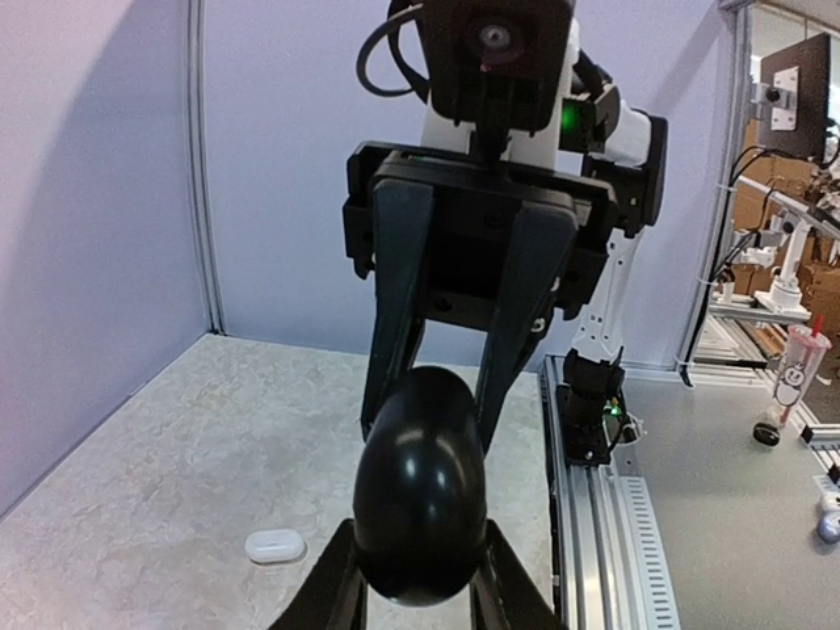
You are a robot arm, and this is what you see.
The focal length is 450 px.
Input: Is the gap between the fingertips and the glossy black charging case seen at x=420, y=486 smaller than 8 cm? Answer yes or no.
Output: Yes.
